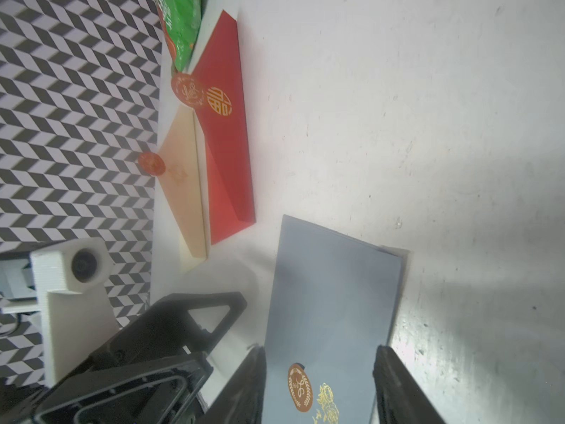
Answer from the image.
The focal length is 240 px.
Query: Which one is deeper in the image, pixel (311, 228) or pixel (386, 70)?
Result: pixel (311, 228)
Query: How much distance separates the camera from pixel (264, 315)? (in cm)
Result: 20.7 centimetres
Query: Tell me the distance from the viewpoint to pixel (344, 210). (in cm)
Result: 14.6 centimetres
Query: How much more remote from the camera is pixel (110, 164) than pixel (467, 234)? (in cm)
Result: 46.3 centimetres
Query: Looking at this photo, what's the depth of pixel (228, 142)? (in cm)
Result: 22.6 centimetres
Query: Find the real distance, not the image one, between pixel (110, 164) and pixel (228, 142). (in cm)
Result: 46.0 centimetres
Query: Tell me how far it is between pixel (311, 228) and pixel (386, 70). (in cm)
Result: 10.0 centimetres
